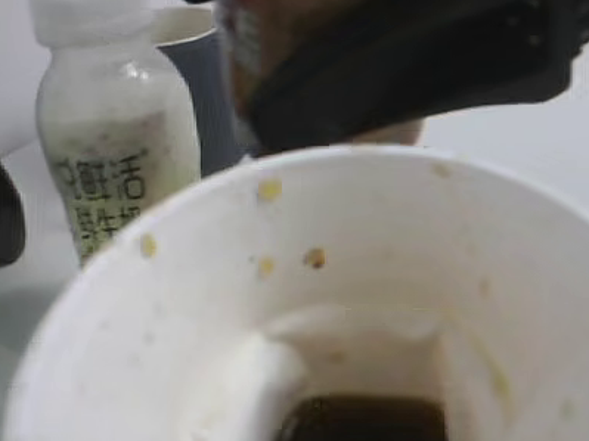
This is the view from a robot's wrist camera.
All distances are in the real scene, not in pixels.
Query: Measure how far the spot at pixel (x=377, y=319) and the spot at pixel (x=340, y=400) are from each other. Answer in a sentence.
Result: The direct distance between the spot at pixel (x=377, y=319) and the spot at pixel (x=340, y=400) works out to 18mm.
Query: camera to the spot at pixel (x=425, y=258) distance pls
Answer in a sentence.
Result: The camera is separated from the spot at pixel (x=425, y=258) by 103mm.
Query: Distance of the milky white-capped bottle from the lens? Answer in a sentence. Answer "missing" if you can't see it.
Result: Judging by eye, the milky white-capped bottle is 252mm from the camera.
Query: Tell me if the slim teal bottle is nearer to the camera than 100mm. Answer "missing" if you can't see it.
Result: missing
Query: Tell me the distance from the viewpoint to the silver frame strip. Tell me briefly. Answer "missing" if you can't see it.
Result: missing
